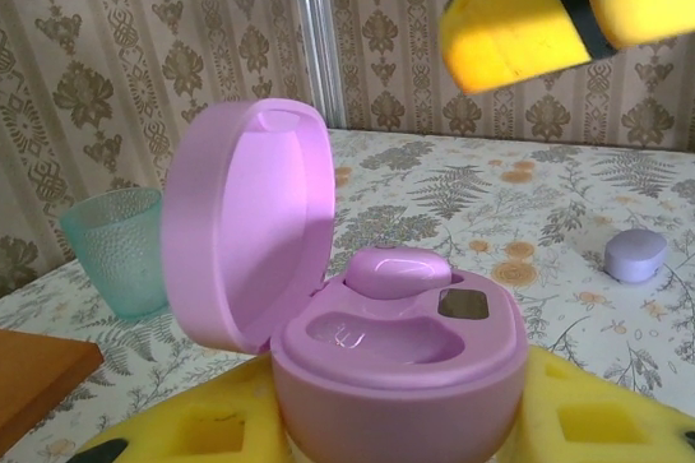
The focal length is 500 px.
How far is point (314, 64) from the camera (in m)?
0.891
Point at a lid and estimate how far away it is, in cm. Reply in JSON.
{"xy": [248, 203], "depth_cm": 8.5}
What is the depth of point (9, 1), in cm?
47.3
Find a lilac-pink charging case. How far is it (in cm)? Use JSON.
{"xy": [401, 394], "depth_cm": 5.9}
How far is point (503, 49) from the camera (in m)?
0.166
